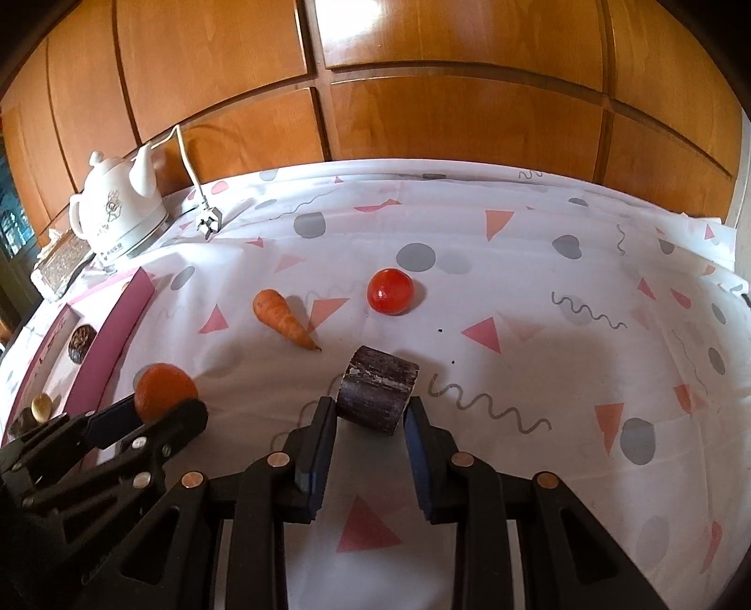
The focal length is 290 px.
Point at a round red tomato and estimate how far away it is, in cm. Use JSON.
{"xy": [389, 289], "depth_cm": 17.1}
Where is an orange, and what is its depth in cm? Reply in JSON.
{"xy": [163, 386], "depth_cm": 11.9}
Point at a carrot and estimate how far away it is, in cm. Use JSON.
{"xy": [270, 306], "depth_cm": 17.3}
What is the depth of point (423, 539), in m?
0.092
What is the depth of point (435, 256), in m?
0.216
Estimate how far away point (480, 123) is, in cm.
27.2
